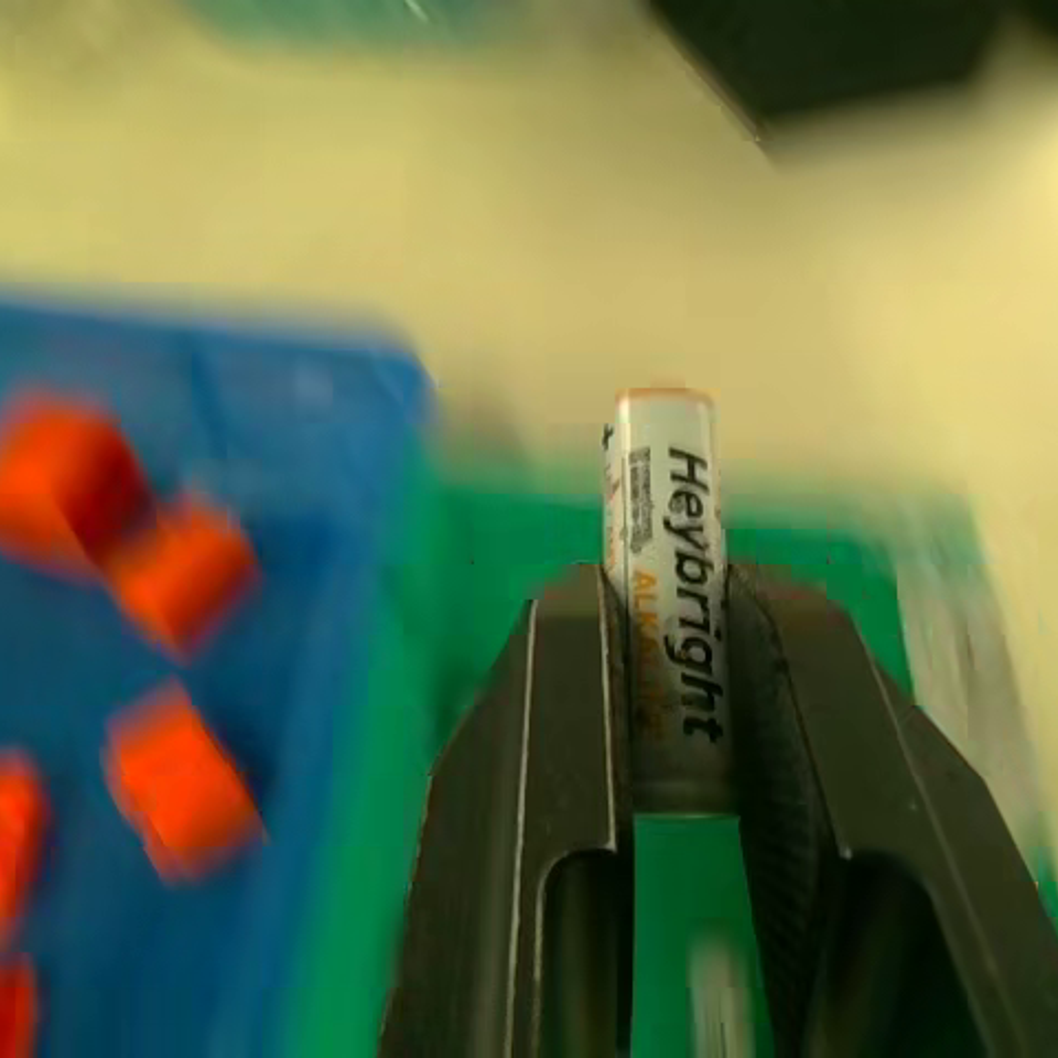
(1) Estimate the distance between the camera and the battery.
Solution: The depth at the battery is 8.7 cm.
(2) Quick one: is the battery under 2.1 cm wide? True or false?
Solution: True
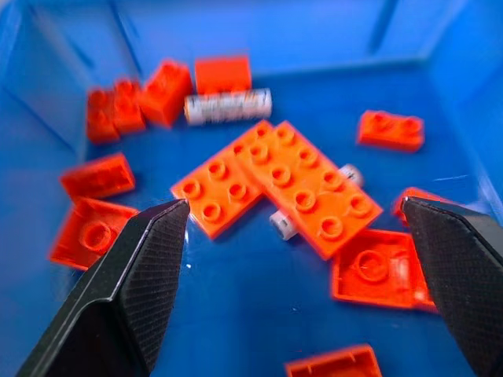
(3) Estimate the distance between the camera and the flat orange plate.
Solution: The depth at the flat orange plate is 14.4 cm.
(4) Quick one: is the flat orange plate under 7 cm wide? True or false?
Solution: True
